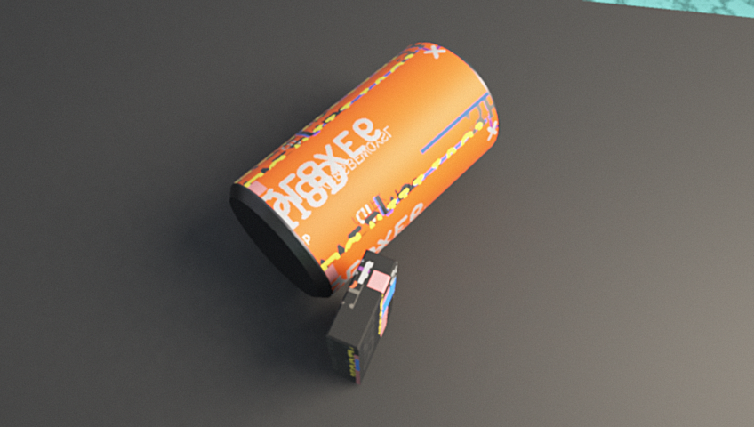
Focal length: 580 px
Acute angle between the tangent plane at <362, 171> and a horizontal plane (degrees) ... 23
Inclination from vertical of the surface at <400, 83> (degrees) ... 78
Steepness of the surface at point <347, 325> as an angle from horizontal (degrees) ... 0
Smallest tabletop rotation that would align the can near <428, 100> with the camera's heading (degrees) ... 43
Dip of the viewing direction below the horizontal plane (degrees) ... 62
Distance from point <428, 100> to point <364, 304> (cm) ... 9.7
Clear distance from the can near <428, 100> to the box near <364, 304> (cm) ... 0.6
